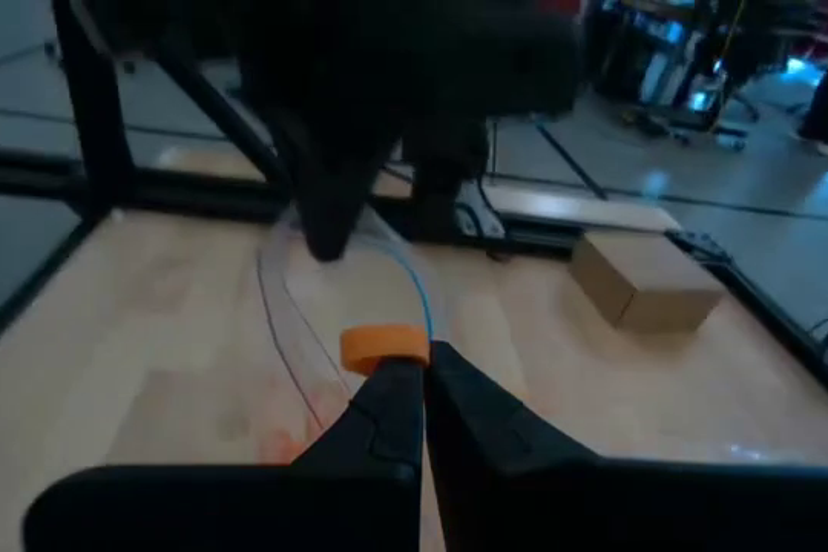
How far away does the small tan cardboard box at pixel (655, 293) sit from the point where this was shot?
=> 47.7 centimeters.
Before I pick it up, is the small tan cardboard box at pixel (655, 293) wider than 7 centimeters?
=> Yes.
